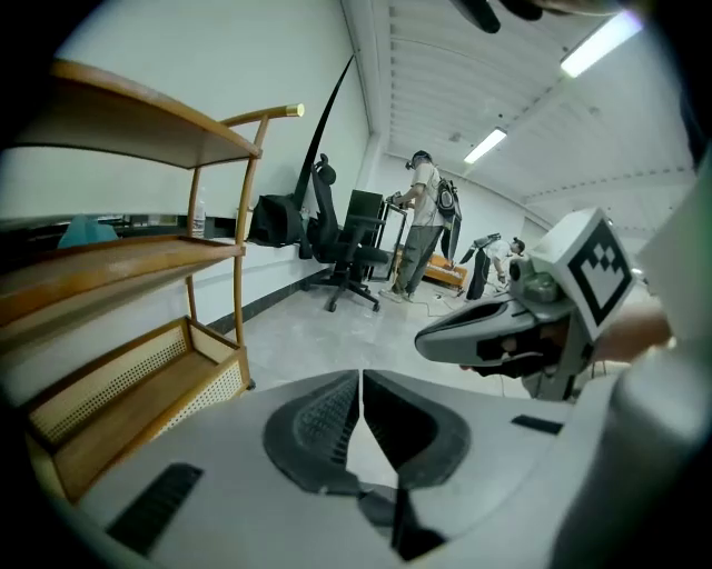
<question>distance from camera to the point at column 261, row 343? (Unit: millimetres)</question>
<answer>Along the camera's viewing axis, the point at column 261, row 343 is 680 mm out.</answer>
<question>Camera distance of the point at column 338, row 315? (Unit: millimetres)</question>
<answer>The depth of the point at column 338, row 315 is 1145 mm.</answer>
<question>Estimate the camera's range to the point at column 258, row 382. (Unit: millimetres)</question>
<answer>The picture puts the point at column 258, row 382 at a depth of 490 mm.</answer>
